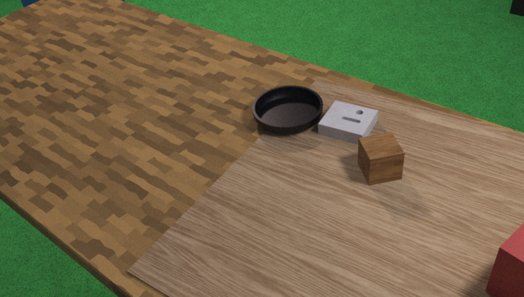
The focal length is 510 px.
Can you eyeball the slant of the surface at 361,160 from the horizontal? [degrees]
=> 90
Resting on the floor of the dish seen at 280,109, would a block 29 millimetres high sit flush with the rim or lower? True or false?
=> false
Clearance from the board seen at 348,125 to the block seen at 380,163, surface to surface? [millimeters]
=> 32
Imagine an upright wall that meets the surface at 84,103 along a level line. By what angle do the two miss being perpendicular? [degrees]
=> 0
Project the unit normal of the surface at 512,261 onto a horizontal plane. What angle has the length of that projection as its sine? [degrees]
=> 90
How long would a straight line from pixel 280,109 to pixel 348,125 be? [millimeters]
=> 119
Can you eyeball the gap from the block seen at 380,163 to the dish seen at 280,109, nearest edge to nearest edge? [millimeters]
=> 91
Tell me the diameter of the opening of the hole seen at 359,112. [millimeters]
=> 11
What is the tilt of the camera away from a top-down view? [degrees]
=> 50
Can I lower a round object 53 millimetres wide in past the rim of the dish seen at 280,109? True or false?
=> true
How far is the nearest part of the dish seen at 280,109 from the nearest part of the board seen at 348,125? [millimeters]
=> 6
